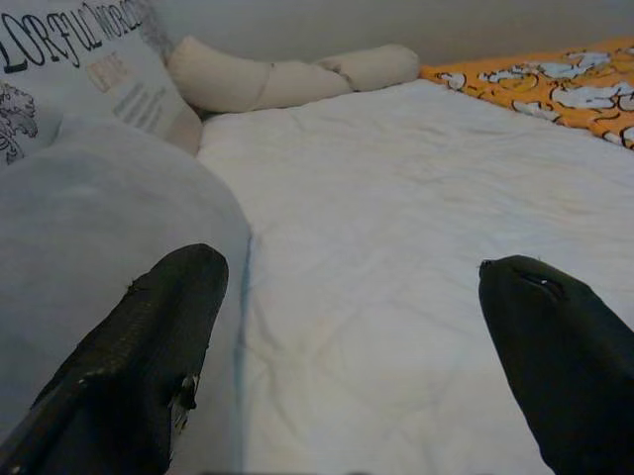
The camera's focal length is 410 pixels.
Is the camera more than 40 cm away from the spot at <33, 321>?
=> No
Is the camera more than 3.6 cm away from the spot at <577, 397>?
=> Yes
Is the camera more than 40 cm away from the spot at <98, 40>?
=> Yes
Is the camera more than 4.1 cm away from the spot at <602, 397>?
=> Yes
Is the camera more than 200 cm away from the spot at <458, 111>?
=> No
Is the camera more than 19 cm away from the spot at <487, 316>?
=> No
